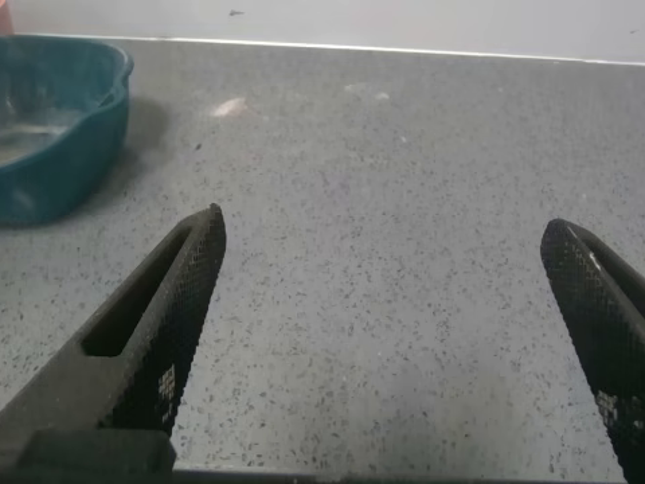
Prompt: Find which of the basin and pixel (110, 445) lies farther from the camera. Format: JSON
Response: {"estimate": "basin"}

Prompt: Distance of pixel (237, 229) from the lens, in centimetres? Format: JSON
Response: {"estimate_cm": 36.1}

